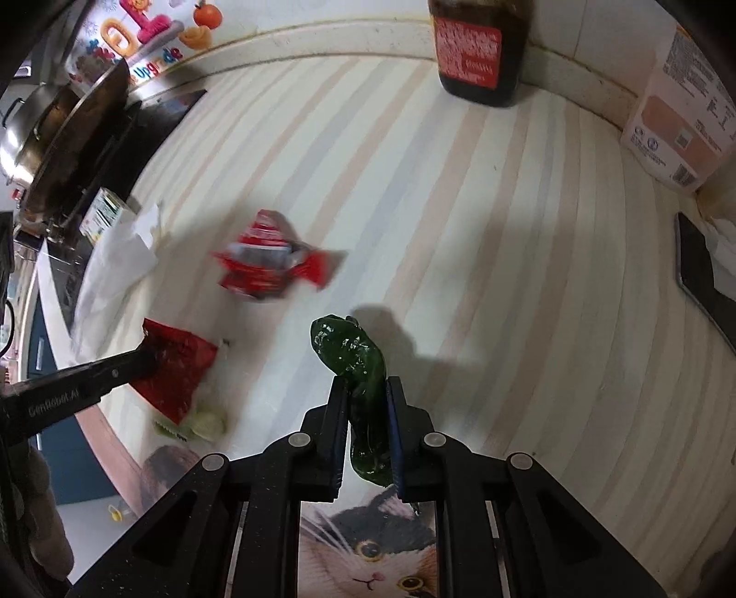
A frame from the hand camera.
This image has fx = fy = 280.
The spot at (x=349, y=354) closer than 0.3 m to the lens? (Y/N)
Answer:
Y
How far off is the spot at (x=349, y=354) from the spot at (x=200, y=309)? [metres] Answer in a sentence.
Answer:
A string stretched from the spot at (x=200, y=309) to the spot at (x=349, y=354) would measure 0.126 m.
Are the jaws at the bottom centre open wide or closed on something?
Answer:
Closed on something
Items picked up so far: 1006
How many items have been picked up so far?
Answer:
1006 items
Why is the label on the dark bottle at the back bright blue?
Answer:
The label on that bottle is actually red, not blue.
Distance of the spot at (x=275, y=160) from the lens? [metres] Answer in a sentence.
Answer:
The spot at (x=275, y=160) lies at roughly 0.193 m from the camera.
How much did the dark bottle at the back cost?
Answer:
I can't tell what the bottle cost from the photo.
